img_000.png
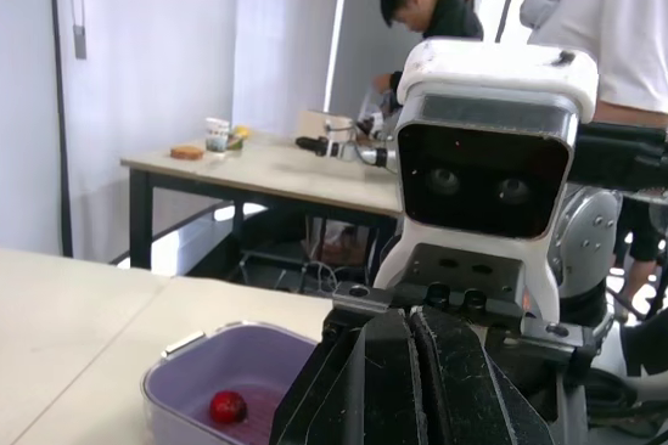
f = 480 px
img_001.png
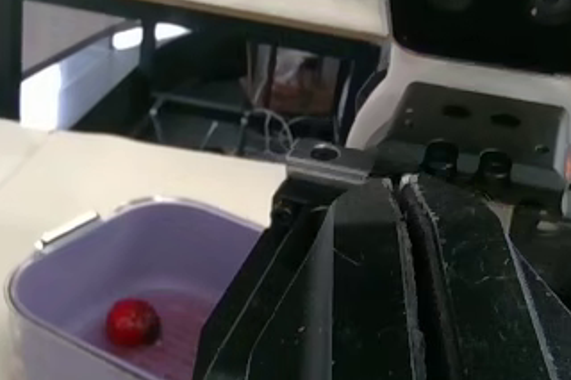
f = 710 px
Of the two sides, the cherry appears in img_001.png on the left.
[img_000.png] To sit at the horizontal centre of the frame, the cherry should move right.
